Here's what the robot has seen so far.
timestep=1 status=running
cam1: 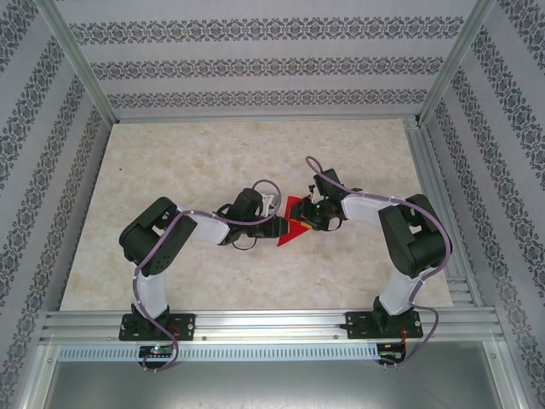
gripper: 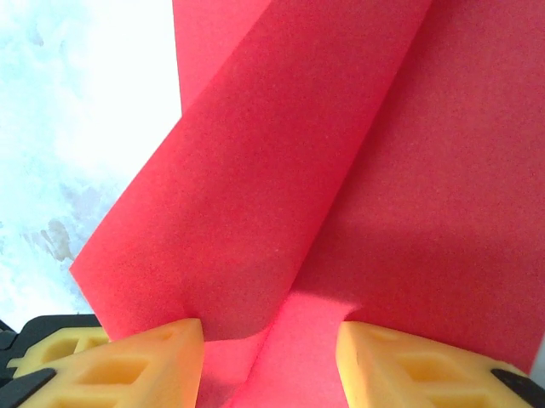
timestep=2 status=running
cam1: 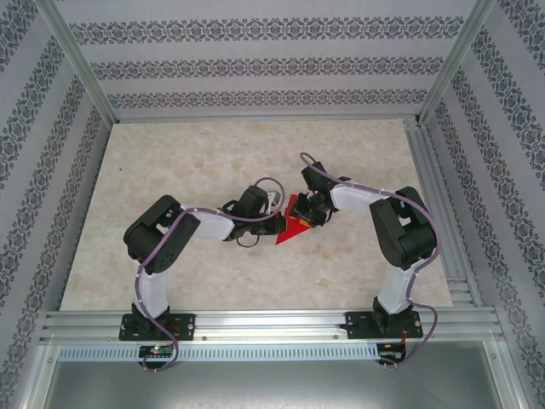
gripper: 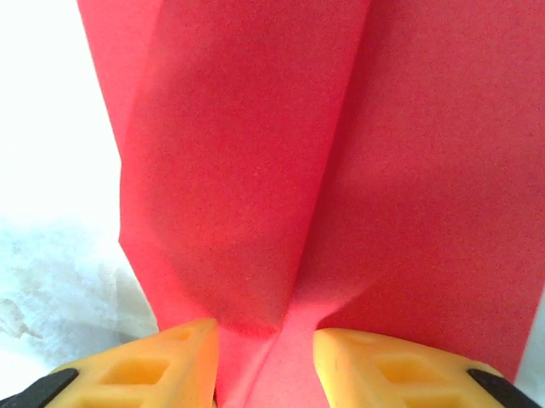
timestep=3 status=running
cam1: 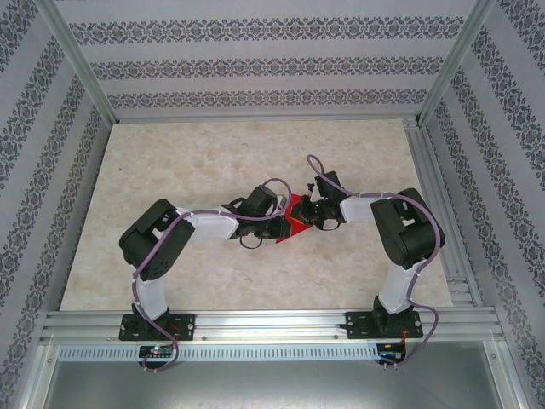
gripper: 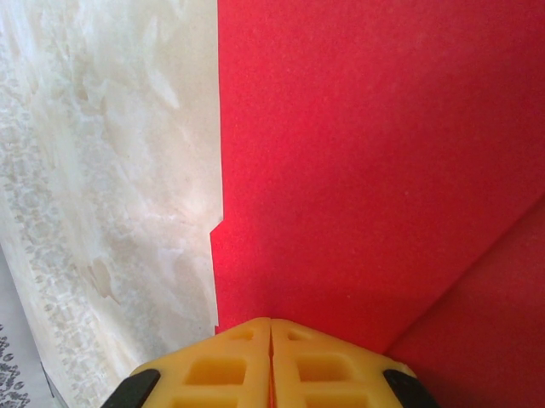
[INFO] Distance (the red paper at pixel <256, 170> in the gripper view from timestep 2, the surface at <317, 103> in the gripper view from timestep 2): 20 millimeters
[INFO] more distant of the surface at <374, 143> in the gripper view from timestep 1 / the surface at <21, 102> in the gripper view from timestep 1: The surface at <21, 102> in the gripper view from timestep 1
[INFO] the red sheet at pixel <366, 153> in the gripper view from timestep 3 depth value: 62 millimeters
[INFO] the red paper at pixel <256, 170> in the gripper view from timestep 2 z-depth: 74 millimeters
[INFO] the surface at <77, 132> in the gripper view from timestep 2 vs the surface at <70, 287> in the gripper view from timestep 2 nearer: The surface at <77, 132> in the gripper view from timestep 2
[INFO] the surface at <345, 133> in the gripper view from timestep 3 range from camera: 63 millimeters
